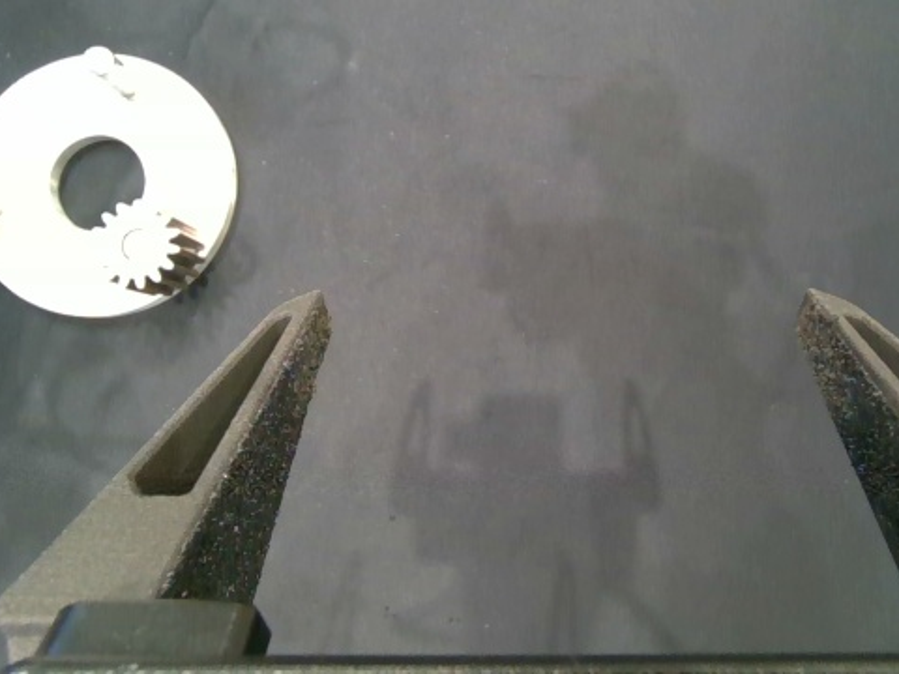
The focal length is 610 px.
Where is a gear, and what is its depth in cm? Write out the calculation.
Position in the image: (150, 242)
Endpoints: (127, 288), (165, 216)
Span in the image = √((165 − 127)² + (288 − 216)²) = 81 px
True span ≈ 3.8 cm
Distance from the camera = focal length × true span / span in the image = 610 × 3.8 / 81 = 28.6 cm
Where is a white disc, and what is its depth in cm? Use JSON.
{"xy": [68, 109], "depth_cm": 31.3}
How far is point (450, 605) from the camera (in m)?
0.301
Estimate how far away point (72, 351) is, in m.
0.313
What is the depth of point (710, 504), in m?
0.304
